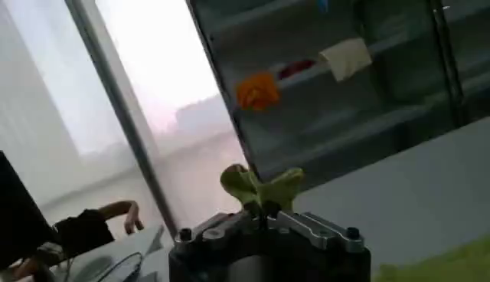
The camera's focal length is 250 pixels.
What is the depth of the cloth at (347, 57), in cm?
118.5
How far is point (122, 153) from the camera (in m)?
1.782
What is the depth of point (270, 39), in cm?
152.7
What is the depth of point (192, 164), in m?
1.787
